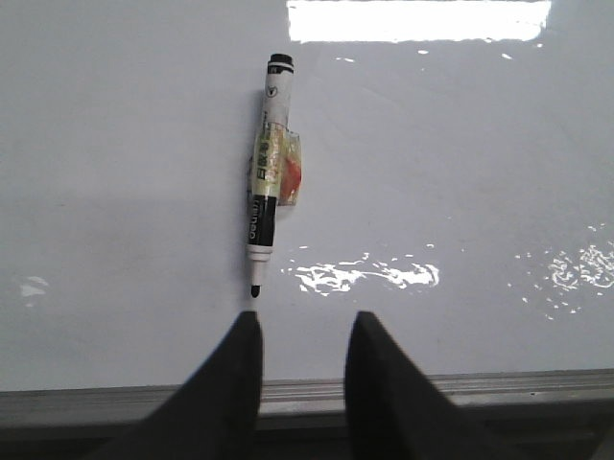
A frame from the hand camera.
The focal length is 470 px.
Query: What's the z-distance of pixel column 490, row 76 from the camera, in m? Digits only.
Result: 0.305
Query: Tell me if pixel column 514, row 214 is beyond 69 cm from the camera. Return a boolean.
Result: False
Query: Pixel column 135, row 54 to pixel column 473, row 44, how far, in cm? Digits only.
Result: 20.9
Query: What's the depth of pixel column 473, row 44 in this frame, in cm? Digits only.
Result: 30.5
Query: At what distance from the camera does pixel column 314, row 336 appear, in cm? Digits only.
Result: 27.8
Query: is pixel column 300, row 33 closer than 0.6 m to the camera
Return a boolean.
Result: True
